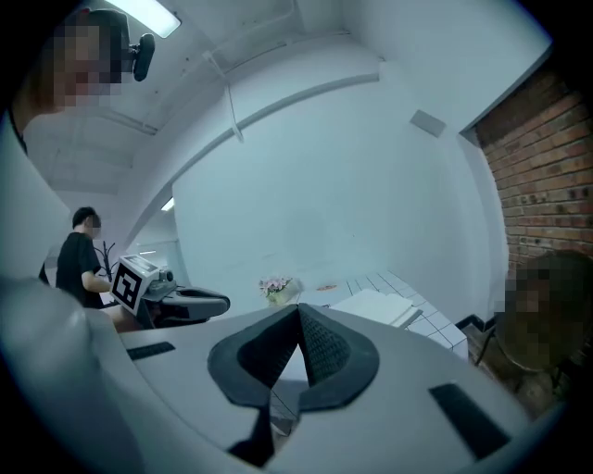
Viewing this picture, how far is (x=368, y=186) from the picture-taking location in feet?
2.579

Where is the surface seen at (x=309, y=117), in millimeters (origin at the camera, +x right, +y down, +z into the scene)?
(85, -878, 849)

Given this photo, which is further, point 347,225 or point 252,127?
point 252,127

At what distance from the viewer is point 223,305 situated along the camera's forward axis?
0.188 meters

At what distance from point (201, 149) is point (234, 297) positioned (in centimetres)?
138.8

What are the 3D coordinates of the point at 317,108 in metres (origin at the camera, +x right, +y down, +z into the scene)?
(0.142, -0.956, 0.832)

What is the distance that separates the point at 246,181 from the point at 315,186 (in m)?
0.534

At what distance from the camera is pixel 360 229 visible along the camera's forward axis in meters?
0.808

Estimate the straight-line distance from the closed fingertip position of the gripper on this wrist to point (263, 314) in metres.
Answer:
0.027

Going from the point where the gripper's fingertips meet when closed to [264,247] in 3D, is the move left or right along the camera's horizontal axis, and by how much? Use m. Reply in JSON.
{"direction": "left", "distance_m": 0.234}

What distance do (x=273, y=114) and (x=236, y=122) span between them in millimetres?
324

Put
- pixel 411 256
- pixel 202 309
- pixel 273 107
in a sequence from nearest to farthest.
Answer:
1. pixel 202 309
2. pixel 411 256
3. pixel 273 107

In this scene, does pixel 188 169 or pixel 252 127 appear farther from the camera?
pixel 188 169

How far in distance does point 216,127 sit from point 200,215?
843 millimetres

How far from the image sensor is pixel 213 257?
110.3cm

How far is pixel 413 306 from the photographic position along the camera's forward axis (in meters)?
0.367

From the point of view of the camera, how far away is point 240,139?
99.5 centimetres

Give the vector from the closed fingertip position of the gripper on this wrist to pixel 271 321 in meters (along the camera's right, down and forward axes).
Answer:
(-0.010, -0.001, -0.031)

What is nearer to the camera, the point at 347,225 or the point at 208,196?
the point at 347,225

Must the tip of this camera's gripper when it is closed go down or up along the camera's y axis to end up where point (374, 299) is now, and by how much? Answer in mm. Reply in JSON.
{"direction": "down", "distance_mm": 215}

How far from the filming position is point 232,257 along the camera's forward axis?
1.049m

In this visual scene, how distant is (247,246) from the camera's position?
1008 mm

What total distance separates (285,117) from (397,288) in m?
1.327

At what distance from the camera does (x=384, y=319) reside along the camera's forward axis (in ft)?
1.240

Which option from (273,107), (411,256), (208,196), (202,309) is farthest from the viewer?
(208,196)

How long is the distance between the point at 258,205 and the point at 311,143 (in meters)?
0.580

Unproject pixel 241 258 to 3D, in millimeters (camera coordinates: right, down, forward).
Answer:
(-441, 180, 1026)
